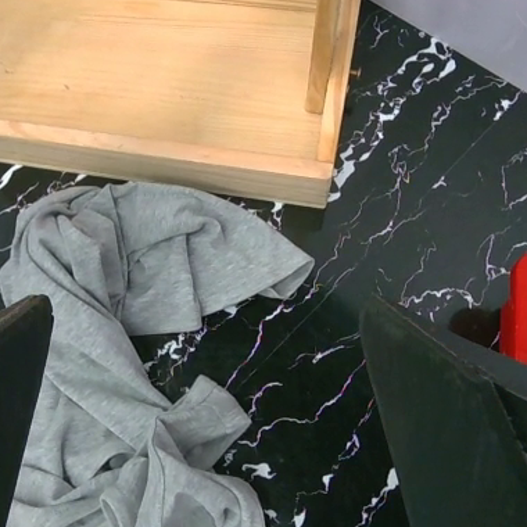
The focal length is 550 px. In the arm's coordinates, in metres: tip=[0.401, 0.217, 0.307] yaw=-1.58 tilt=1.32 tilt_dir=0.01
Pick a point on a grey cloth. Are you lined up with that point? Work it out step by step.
Grey cloth: at (136, 258)
Going straight down, the gripper lands at: (241, 427)
Offset right in the image ≈ -0.083 m
Offset up in the image ≈ 0.133 m
Image right, in the arm's axes = (cos(yaw), sin(yaw)) = (cos(-1.58), sin(-1.58)) = (-0.009, -1.000)
Image up, in the arm's axes = (-sin(yaw), cos(yaw)) = (1.000, -0.009)
Move = offset right × image right + offset up × image up = -0.083 × (-0.009, -1.000) + 0.133 × (1.000, -0.009) = (0.134, 0.082) m
New position = tip + move = (0.401, 0.217) + (0.134, 0.082) = (0.535, 0.299) m
Length of the move = √(0.134² + 0.082²) = 0.157 m
Lined up (within 0.02 m)? 0.157 ≥ 0.02, so no
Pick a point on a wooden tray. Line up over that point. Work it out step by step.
Wooden tray: at (172, 68)
Going straight down, the gripper lands at: (241, 427)
Offset right in the image ≈ -0.060 m
Offset up in the image ≈ 0.346 m
Image right, in the arm's axes = (cos(yaw), sin(yaw)) = (cos(-1.58), sin(-1.58)) = (-0.009, -1.000)
Image up, in the arm's axes = (-sin(yaw), cos(yaw)) = (1.000, -0.009)
Move = offset right × image right + offset up × image up = -0.060 × (-0.009, -1.000) + 0.346 × (1.000, -0.009) = (0.347, 0.057) m
New position = tip + move = (0.401, 0.217) + (0.347, 0.057) = (0.748, 0.274) m
Length of the move = √(0.347² + 0.057²) = 0.352 m
Lined up to begin with (within 0.02 m)? 0.352 ≥ 0.02, so no
